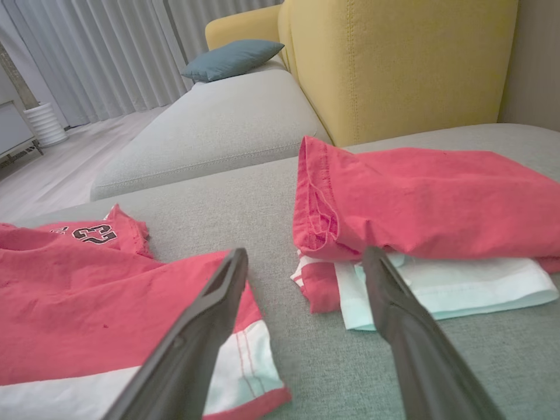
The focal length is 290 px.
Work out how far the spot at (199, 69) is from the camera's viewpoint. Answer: 5.4 ft.
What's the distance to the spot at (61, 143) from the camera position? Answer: 10.1 ft.
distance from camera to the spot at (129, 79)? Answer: 11.6 ft.
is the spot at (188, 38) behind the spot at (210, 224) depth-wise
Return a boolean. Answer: True
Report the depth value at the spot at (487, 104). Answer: 1.7 ft.
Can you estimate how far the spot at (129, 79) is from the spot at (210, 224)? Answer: 12.9 ft.
